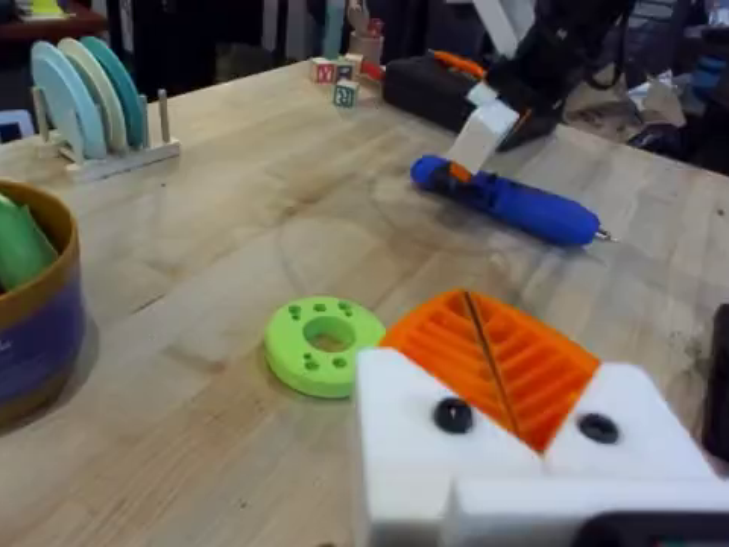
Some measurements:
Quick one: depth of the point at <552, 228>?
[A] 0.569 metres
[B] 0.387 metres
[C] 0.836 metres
[A]
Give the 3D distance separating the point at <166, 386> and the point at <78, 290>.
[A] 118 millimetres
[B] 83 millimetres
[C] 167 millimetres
[B]
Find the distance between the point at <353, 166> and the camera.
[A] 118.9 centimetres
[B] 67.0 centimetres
[B]
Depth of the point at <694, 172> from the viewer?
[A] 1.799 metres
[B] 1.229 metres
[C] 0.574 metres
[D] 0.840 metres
[D]
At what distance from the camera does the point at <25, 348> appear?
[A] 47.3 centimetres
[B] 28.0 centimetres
[B]
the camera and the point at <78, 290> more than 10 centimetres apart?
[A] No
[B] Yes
[B]
